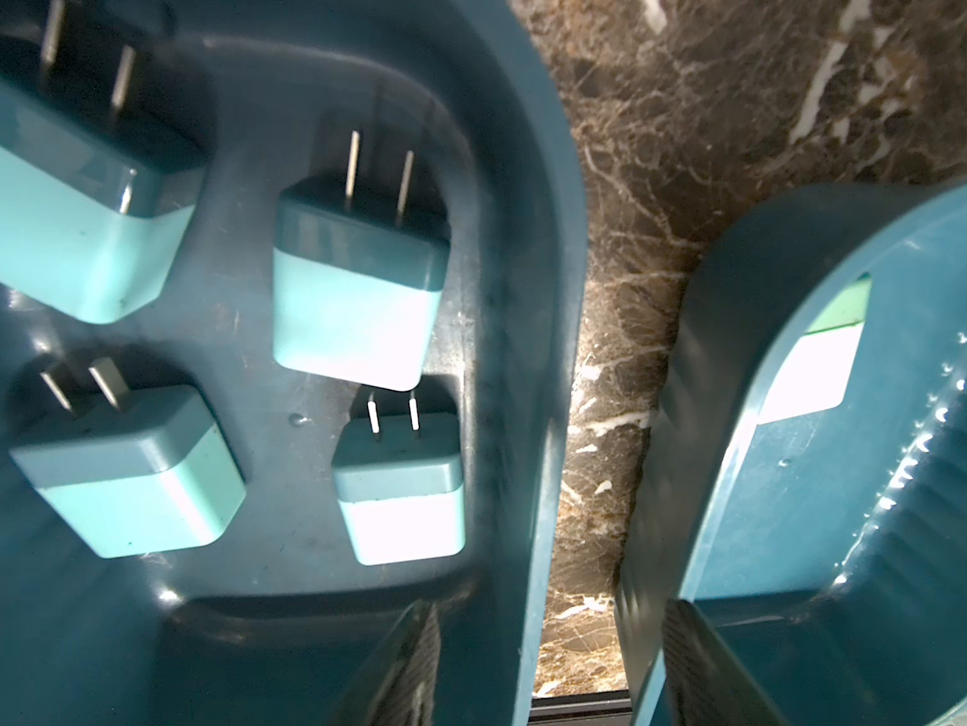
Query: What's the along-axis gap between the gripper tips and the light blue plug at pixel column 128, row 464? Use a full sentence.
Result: For the fingertips to be even with the light blue plug at pixel column 128, row 464, the arm must advance 1.5 inches.
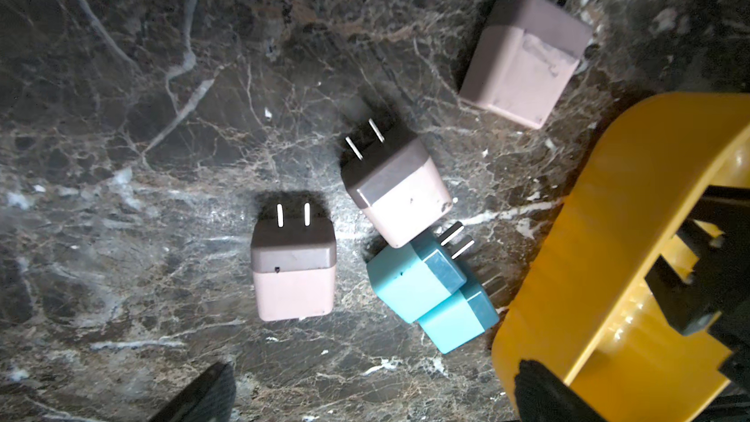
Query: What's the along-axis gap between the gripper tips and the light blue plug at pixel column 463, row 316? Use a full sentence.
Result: For the fingertips to be even with the light blue plug at pixel column 463, row 316, the arm must advance 3.0 inches.
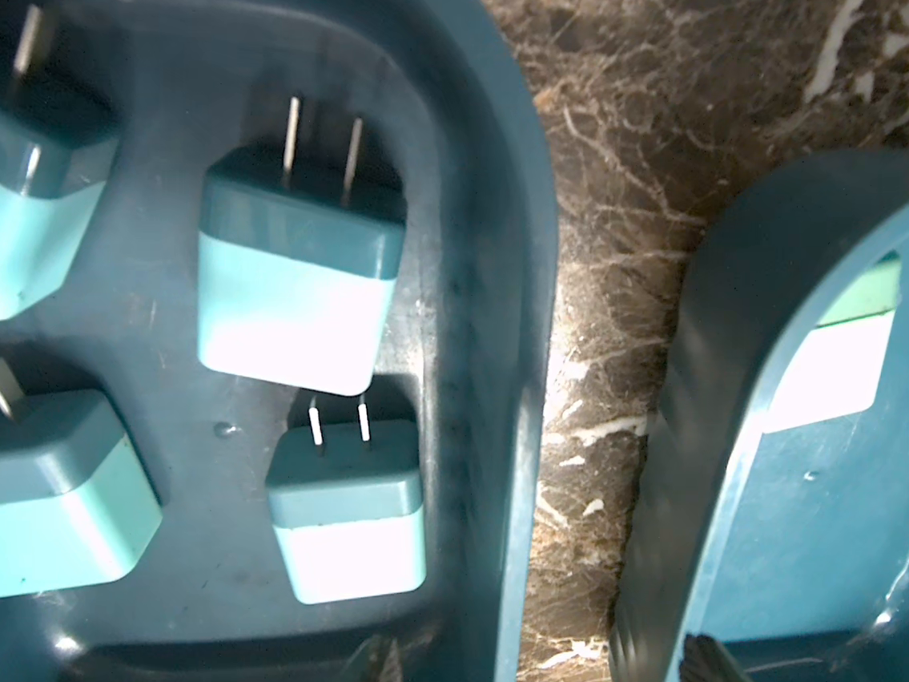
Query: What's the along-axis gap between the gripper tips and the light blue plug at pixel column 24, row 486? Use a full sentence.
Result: For the fingertips to be even with the light blue plug at pixel column 24, row 486, the arm must advance 1.6 inches.
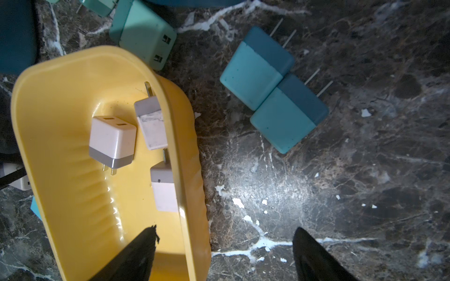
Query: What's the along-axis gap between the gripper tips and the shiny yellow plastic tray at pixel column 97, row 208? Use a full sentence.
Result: For the fingertips to be even with the shiny yellow plastic tray at pixel column 97, row 208, the arm must advance 3.4 inches.
